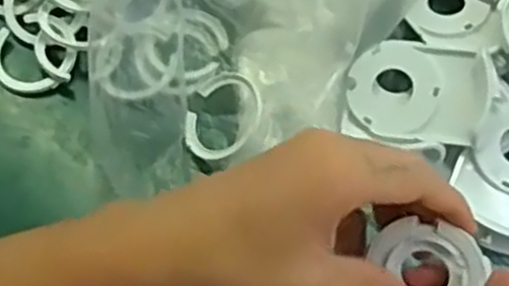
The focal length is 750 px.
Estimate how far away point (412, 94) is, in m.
0.418
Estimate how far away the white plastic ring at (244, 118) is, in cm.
42.7
